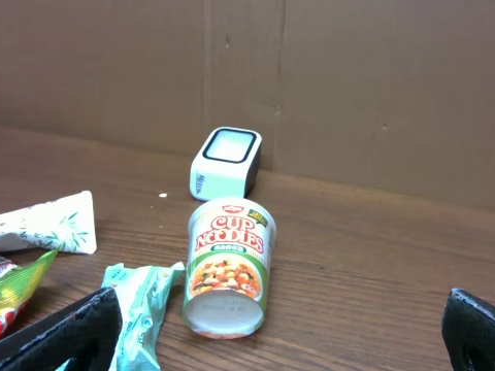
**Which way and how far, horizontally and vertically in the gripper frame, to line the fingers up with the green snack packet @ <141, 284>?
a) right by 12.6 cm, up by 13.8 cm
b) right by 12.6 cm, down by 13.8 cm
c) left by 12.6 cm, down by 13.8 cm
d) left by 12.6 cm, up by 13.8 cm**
c

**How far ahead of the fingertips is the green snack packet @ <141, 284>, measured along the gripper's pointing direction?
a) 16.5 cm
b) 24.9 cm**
a

